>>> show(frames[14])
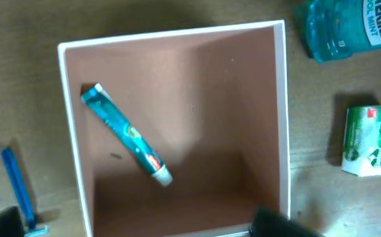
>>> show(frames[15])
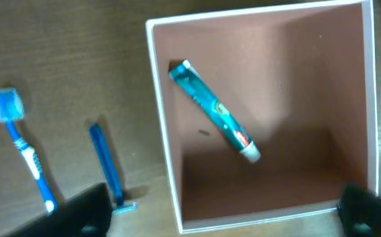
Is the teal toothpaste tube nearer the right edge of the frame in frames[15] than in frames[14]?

Yes

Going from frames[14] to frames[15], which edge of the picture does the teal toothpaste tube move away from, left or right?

Left

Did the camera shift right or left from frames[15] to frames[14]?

Right

